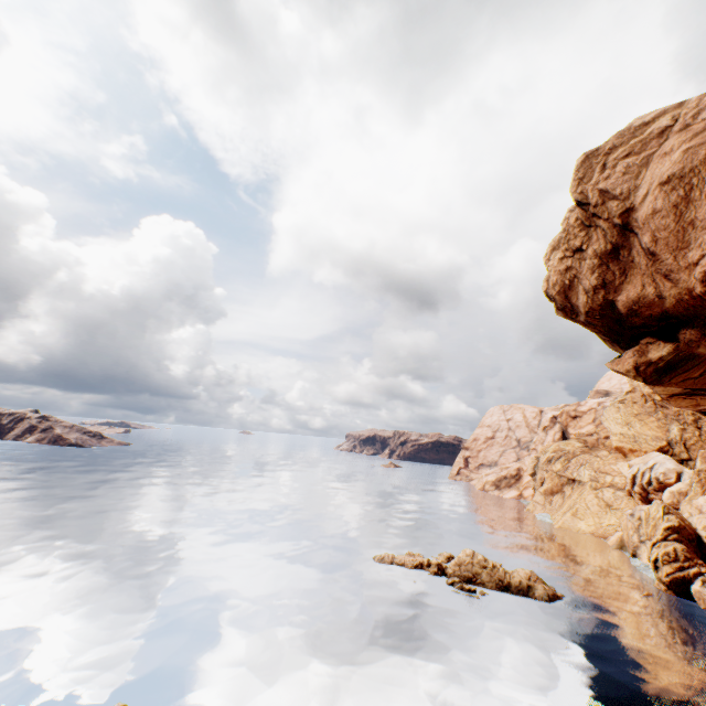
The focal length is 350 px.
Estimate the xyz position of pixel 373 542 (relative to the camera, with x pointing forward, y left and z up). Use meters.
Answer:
(43.69, -2.53, -23.41)

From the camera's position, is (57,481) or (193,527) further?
(57,481)

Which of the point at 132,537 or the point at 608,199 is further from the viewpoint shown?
the point at 132,537

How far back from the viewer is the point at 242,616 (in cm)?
2461

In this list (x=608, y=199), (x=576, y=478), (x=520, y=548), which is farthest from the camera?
(x=576, y=478)

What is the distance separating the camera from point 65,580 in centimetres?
2739

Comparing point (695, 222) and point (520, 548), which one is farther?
point (520, 548)

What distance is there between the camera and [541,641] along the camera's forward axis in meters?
24.7

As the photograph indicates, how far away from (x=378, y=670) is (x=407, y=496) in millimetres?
59963

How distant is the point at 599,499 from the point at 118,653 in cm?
7036

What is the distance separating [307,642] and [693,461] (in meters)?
62.8

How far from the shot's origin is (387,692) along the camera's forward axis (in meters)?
18.6

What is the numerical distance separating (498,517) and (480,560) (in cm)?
3489

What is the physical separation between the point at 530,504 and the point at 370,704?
6758 cm

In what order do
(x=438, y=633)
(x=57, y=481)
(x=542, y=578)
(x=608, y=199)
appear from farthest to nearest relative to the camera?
(x=57, y=481)
(x=542, y=578)
(x=438, y=633)
(x=608, y=199)

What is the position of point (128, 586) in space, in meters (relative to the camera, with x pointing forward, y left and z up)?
(27.39, 17.42, -18.10)

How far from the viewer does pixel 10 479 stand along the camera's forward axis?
6050cm

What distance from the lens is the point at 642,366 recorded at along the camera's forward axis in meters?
20.2

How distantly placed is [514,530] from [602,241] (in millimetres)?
50667

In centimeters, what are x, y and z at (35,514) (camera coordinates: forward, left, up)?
(4284, 3849, -1961)

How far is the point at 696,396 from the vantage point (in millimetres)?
22391

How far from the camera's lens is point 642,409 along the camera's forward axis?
2522 inches

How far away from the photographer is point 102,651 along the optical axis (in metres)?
19.8
